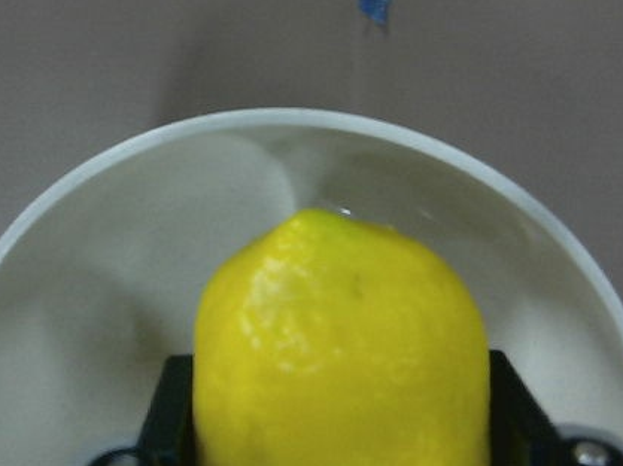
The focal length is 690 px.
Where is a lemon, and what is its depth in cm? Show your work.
Position in the image: (339, 353)
Endpoints: (194, 352), (488, 352)
Size in the image = 488 - 194 = 294 px
Real size ~ 5.6 cm
Depth = focal length * real size / size in the image = 690 * 5.6 / 294 = 13.1 cm
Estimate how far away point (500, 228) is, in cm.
18.7
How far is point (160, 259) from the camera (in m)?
0.199
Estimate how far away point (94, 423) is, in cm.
19.1
